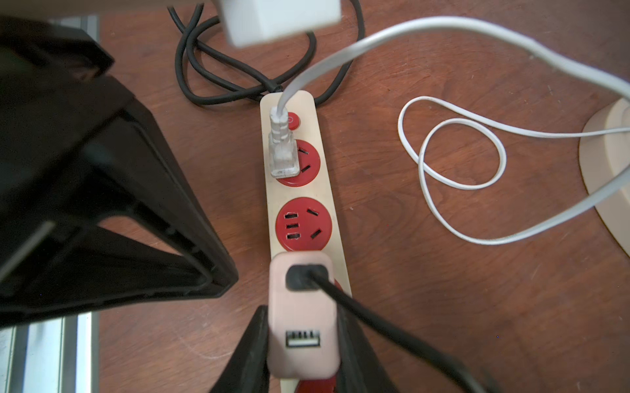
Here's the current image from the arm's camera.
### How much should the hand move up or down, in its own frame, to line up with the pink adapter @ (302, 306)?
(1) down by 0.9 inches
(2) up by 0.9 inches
2

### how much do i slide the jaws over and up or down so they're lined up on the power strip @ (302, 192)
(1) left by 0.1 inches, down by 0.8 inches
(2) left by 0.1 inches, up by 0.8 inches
2

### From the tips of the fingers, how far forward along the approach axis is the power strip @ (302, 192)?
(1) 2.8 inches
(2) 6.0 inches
1

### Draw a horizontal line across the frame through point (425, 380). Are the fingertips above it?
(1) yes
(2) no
1

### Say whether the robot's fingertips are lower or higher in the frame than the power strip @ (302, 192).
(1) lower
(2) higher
1

